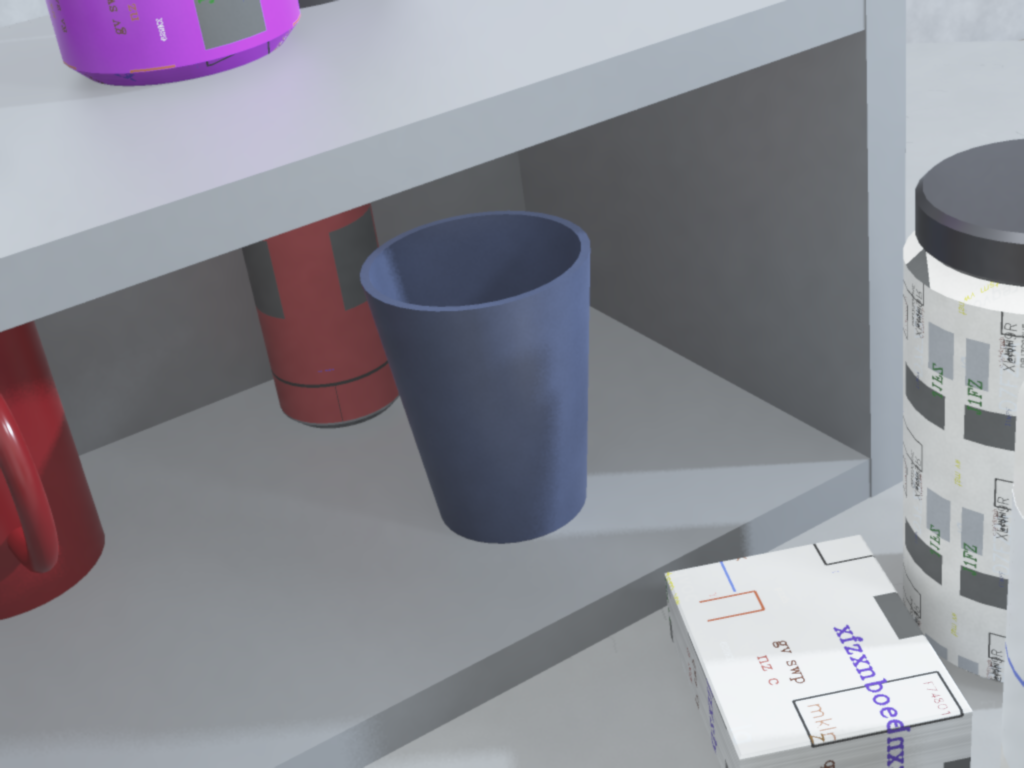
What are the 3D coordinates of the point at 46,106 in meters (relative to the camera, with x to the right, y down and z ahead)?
(-0.138, -0.082, 0.426)

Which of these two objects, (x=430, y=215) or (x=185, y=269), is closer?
(x=185, y=269)

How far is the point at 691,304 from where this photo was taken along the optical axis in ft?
1.907

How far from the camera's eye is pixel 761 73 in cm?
49.1

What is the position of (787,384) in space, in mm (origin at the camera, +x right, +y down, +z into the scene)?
(104, 0, 545)

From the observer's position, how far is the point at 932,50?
95.2 centimetres

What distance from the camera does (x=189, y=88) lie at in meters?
0.423

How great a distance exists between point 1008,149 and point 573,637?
201 millimetres

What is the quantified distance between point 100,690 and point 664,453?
21.7 cm

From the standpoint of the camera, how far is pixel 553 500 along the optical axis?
19.55 inches

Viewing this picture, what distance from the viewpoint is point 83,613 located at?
499 millimetres

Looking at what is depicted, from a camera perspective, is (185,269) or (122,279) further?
(185,269)

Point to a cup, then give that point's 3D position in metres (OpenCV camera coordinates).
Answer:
(491, 365), at (-0.007, -0.006, 0.457)

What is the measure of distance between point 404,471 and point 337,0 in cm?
17.6

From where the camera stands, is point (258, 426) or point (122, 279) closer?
point (122, 279)

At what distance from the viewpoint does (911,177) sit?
0.774 meters

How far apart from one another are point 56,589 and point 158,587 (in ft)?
0.120

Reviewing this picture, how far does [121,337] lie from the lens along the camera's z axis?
1.926 feet
